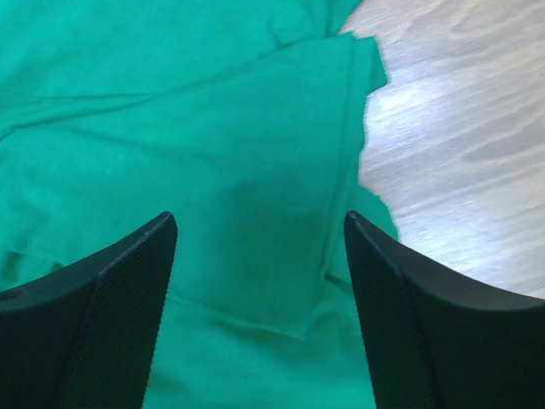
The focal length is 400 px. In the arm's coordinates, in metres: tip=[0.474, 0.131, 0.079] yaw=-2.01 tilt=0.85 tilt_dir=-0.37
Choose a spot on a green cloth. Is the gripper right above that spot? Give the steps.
Green cloth: pixel (144, 71)
Where the gripper would land: (265, 211)
Gap right in the image ≈ -0.066 m
Gap up in the image ≈ 0.071 m
Image right, in the arm's axes = (cos(yaw), sin(yaw)) = (cos(-2.01), sin(-2.01)) = (-0.425, -0.905)
Image up, in the arm's axes = (-sin(yaw), cos(yaw)) = (0.905, -0.425)
Move = gap right × image right + gap up × image up = -0.066 × (-0.425, -0.905) + 0.071 × (0.905, -0.425) = (0.092, 0.030) m
Goal = tip + move = (0.474, 0.131) + (0.092, 0.030) = (0.566, 0.161) m
Distance to move = √(0.092² + 0.030²) = 0.097 m
Lined up (within 0.02 m)? 0.097 ≥ 0.02, so no
